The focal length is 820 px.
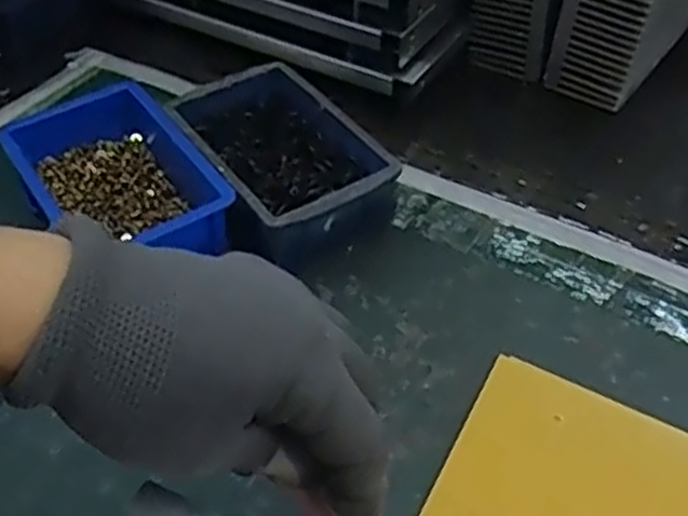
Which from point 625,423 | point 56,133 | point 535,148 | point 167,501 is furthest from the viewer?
point 535,148

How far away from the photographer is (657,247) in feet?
1.709

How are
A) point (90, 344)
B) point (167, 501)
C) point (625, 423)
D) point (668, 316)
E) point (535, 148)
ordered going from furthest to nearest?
point (535, 148) > point (668, 316) > point (625, 423) > point (167, 501) > point (90, 344)

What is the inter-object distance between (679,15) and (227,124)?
0.382 meters

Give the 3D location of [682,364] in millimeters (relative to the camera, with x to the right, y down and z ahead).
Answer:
(184, 58, 456)

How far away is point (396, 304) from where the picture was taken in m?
0.480

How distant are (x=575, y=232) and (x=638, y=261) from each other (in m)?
0.043

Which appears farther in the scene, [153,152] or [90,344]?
[153,152]

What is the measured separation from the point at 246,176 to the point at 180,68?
242 millimetres

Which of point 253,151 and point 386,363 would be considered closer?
point 386,363

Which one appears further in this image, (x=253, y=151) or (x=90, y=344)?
(x=253, y=151)

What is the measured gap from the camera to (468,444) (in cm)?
40.9

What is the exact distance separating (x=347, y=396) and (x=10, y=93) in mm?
497

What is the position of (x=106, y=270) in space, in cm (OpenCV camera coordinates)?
(-6.5, 0.3, 22.0)

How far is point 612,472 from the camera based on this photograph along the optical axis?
0.403 meters

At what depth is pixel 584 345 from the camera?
0.463 meters

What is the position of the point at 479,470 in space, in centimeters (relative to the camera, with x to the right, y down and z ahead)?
(6.5, 10.3, 39.9)

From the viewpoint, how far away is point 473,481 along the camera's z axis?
0.395 meters

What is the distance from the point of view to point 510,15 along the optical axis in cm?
62.2

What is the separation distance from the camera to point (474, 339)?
0.463 m

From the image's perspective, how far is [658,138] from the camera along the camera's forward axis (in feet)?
1.948

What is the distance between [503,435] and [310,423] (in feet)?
0.641

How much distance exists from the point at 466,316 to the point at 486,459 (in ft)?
0.317
